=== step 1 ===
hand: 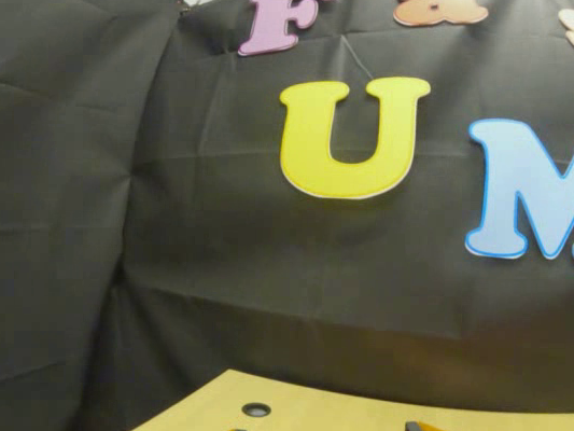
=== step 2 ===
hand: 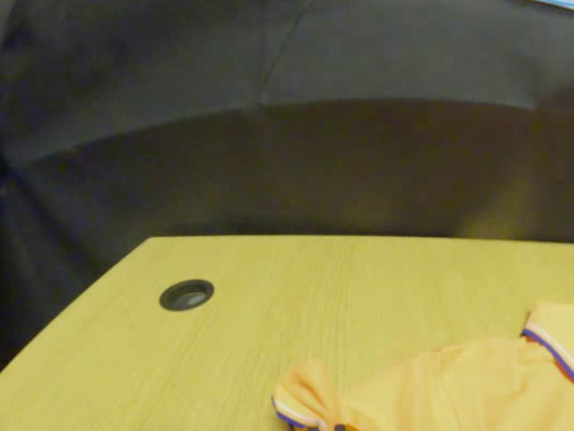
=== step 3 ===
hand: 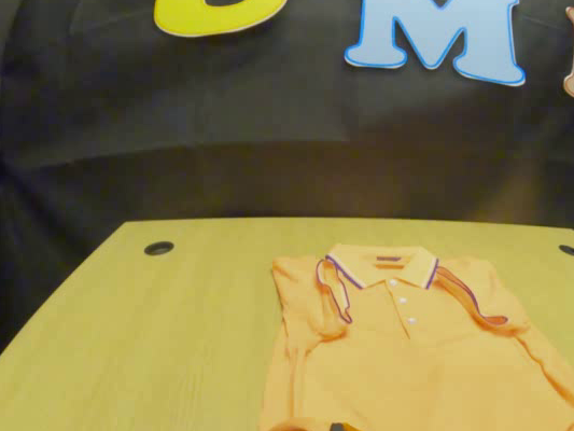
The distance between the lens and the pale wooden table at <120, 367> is 13 inches.
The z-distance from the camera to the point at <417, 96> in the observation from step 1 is 30 inches.
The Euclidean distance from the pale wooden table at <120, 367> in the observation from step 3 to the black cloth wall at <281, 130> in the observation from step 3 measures 23 inches.
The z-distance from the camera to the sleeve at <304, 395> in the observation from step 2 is 6 inches.
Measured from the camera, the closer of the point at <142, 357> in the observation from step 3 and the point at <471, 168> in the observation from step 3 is the point at <142, 357> in the observation from step 3.
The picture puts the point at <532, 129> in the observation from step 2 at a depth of 12 inches.
